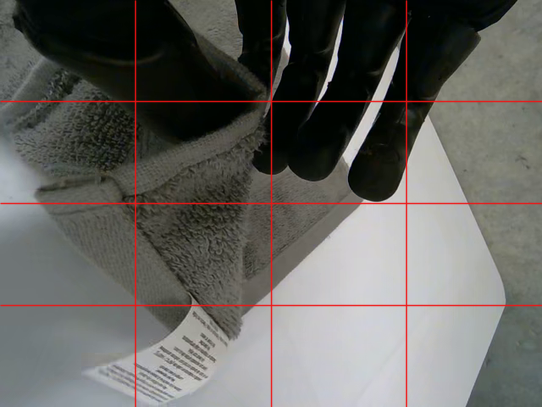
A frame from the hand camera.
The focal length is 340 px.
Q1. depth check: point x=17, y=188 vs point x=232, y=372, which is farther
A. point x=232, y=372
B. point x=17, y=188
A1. A

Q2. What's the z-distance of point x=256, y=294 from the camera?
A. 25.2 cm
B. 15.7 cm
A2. A

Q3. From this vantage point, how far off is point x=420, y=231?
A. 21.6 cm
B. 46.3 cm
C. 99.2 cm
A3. B

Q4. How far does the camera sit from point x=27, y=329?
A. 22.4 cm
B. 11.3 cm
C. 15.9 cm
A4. C

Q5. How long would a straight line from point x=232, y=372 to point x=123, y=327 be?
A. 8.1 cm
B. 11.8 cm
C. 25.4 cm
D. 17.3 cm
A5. A

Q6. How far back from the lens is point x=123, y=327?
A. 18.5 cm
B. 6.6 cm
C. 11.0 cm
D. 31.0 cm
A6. A

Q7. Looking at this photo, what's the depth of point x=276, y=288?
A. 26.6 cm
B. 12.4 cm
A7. A

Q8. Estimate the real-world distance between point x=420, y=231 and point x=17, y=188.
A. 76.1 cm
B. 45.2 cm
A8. B

